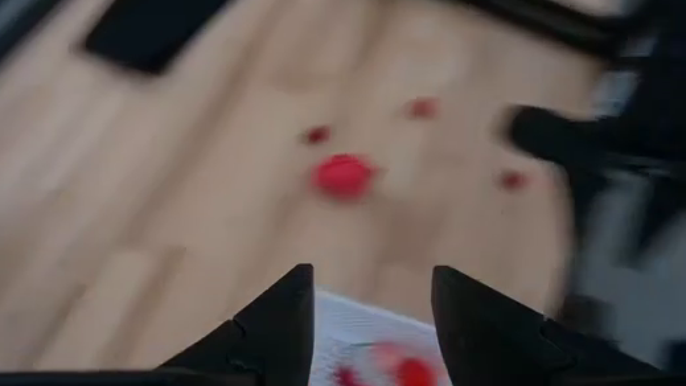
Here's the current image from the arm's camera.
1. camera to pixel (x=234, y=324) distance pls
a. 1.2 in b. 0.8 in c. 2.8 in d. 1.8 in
c
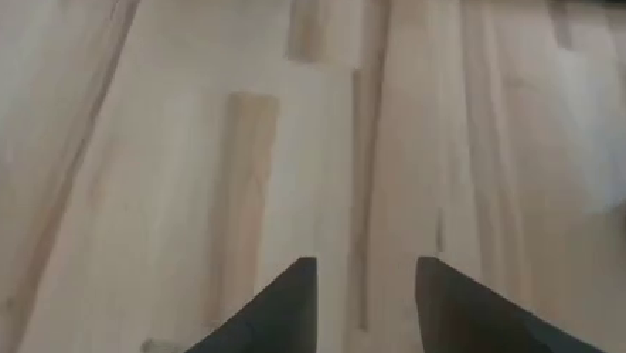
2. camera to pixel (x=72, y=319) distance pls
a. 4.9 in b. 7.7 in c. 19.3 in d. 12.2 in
b
